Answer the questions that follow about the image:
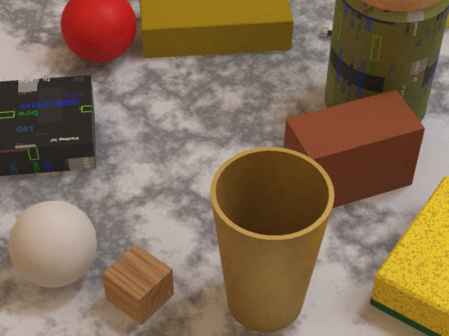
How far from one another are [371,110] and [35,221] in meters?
0.24

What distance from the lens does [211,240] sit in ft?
2.12

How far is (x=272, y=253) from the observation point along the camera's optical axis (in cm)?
52.0

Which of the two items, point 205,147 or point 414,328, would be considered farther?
point 205,147

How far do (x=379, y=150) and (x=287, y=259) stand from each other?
147 millimetres

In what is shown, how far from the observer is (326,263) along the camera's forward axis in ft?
2.08

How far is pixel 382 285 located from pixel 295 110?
0.640 ft

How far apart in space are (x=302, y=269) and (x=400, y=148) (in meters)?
0.15

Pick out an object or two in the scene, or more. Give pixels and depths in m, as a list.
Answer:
- block (360,145): 0.629 m

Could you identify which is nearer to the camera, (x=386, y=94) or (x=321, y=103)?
(x=386, y=94)

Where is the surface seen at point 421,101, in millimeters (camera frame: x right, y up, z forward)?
(149, 50, 698)

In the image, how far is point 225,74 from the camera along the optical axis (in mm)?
765

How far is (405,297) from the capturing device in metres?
0.58

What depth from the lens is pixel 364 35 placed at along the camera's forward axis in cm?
64.6

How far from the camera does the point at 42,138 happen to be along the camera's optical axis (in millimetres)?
673

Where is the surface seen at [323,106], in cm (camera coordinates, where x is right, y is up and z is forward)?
(7.9, 5.0, 74.0)

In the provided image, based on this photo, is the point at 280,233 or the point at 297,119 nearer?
the point at 280,233

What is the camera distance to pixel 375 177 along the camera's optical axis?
2.166 feet
